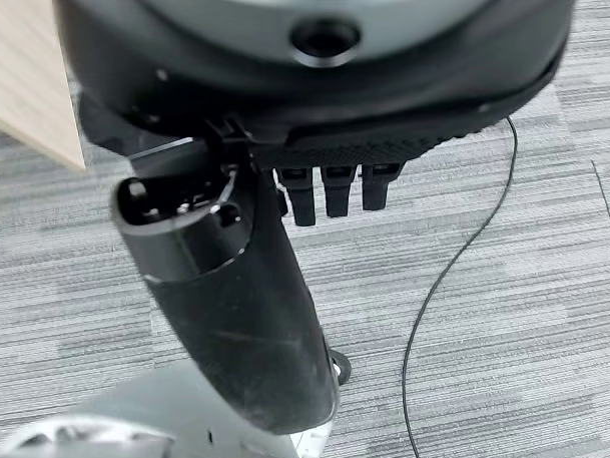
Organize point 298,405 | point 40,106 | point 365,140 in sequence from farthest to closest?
point 40,106 → point 298,405 → point 365,140

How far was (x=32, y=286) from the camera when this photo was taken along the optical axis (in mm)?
513

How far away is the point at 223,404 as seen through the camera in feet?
0.708

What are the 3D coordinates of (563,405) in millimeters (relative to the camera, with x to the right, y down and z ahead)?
(446, 304, 494)

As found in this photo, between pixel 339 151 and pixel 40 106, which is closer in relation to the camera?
pixel 339 151

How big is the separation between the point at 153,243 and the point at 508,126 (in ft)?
2.284

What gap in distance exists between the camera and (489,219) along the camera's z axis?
55.1 cm

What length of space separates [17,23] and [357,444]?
0.842 m

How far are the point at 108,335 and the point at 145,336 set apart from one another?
0.062 m

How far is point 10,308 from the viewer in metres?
0.505

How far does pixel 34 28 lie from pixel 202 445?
0.662 meters

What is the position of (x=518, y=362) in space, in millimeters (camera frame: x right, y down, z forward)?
(371, 232, 506)

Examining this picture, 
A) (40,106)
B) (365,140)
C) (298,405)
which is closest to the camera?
(365,140)

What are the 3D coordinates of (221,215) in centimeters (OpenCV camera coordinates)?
(-1.7, -0.3, 6.2)

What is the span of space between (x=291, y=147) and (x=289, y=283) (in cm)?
3.7

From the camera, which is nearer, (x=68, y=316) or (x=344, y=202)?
(x=344, y=202)

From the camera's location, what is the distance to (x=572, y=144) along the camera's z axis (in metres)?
0.568

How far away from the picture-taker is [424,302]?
526mm

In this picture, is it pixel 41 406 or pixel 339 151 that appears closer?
pixel 339 151

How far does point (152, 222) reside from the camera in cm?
6.2

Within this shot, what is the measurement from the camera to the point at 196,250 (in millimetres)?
63

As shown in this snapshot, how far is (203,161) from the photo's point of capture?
65mm

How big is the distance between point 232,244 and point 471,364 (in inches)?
22.91
